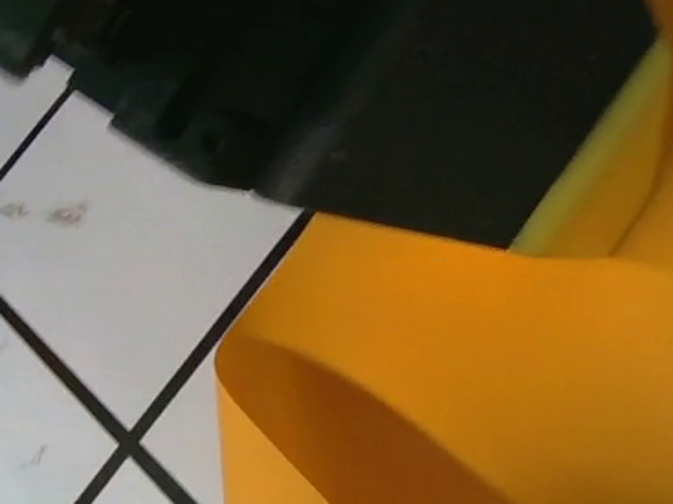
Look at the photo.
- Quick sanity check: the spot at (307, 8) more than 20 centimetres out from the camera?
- No
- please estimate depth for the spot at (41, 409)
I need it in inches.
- 6.7 inches
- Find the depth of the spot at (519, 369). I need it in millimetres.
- 131 millimetres
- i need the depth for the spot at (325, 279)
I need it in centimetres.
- 15.6 centimetres
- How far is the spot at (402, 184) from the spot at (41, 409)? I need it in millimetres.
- 119 millimetres
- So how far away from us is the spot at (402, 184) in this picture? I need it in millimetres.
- 96 millimetres
